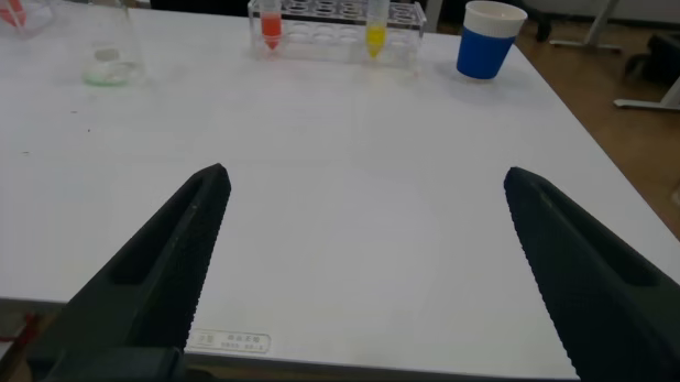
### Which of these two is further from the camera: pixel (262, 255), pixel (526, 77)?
Pixel (526, 77).

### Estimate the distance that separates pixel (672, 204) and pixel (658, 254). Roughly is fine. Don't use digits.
One thousand five hundred eighty-five millimetres.

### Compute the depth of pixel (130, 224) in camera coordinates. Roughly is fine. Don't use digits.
Two hundred eighty millimetres.

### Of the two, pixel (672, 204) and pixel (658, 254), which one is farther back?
Pixel (672, 204).

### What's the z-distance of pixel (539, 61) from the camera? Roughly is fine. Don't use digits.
Two thousand four hundred forty-one millimetres.

